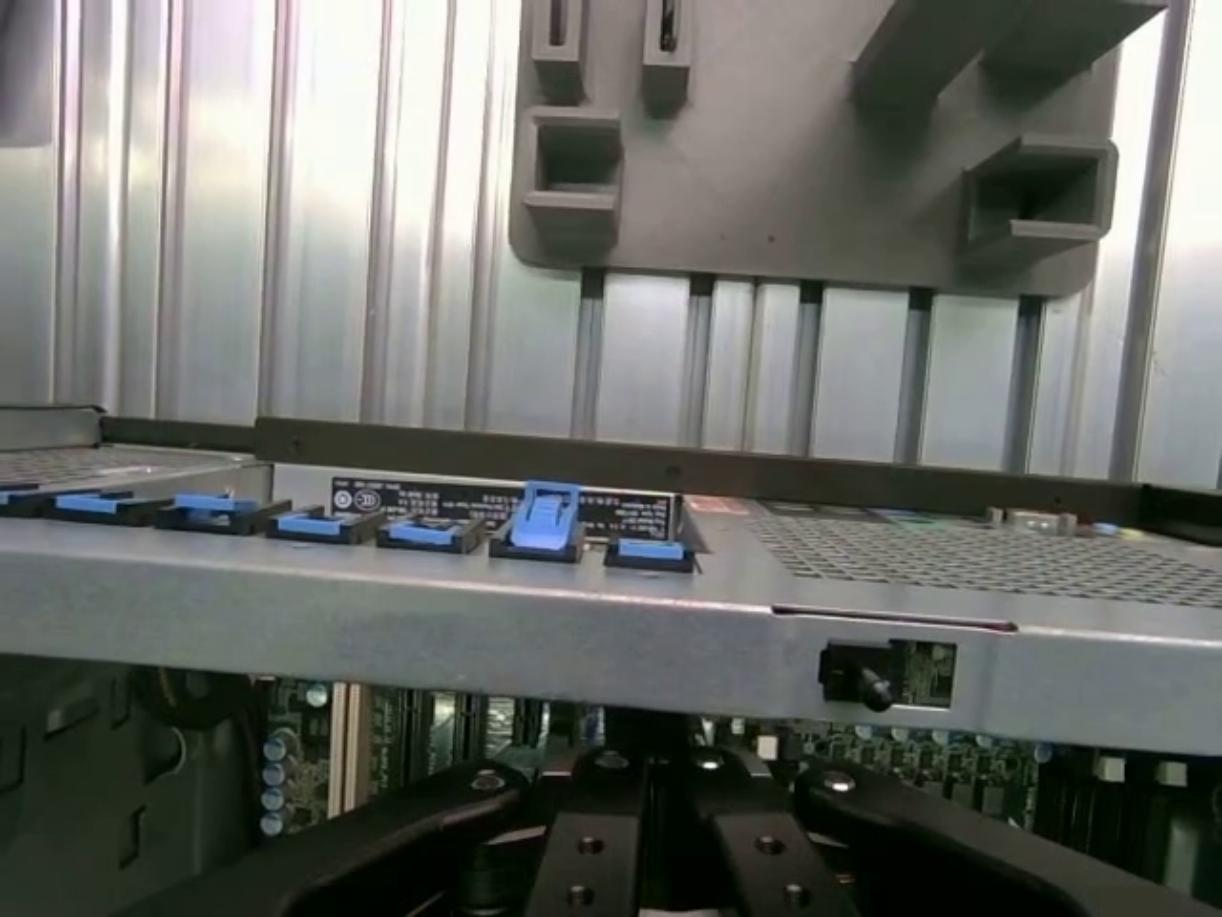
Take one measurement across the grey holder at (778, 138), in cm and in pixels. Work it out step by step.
Physical size ~ 18.1 cm
Opposite edges: (516, 148), (1110, 148)
Size in pixels = 1110 - 516 = 594 px
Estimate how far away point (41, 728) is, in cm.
17.5
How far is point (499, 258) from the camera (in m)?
0.277
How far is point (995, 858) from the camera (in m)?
0.077
